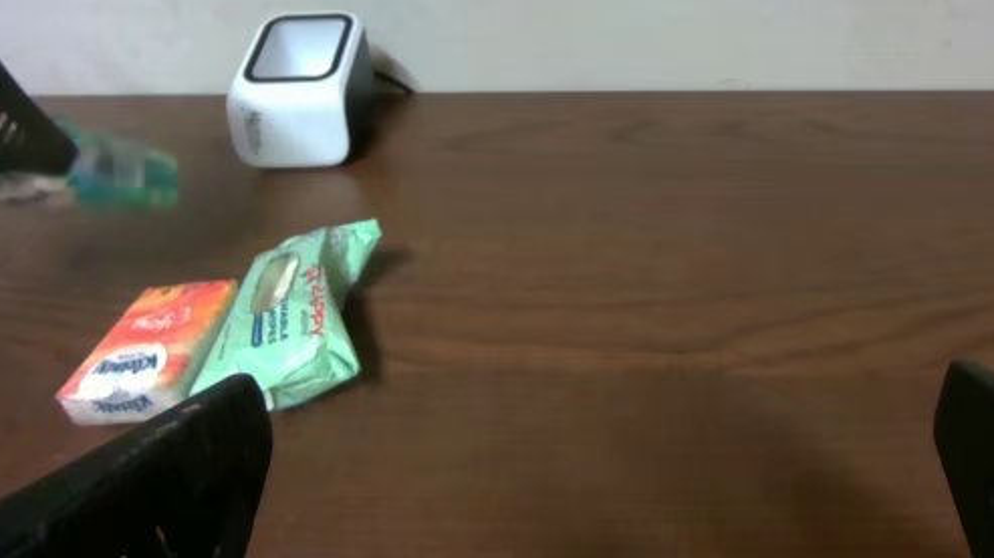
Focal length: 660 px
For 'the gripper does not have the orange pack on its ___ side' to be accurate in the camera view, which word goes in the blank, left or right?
Right.
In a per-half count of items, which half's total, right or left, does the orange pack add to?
Left.
